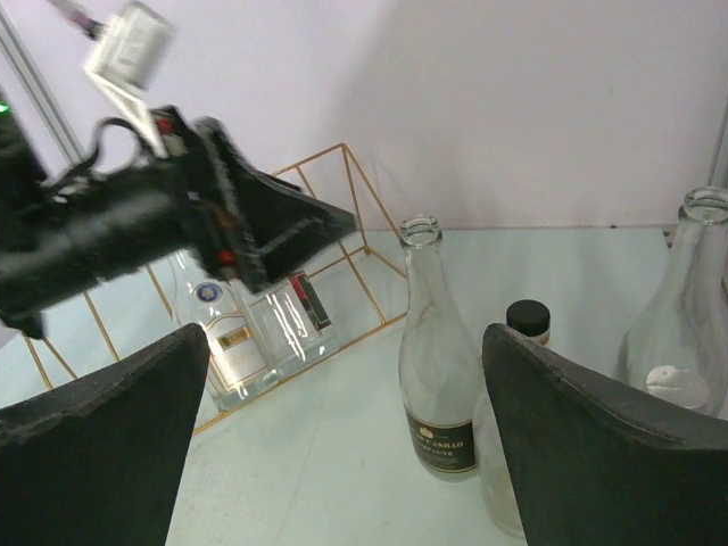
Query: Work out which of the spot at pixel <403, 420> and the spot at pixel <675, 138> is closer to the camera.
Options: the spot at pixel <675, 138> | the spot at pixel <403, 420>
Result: the spot at pixel <403, 420>
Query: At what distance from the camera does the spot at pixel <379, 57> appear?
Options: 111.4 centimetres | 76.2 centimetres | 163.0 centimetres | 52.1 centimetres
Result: 76.2 centimetres
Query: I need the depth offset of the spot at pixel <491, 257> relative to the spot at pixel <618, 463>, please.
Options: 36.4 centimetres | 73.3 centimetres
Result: 73.3 centimetres
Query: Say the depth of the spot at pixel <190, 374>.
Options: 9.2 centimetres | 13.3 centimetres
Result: 13.3 centimetres
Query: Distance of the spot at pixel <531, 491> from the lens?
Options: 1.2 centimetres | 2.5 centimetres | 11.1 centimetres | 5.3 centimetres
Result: 11.1 centimetres
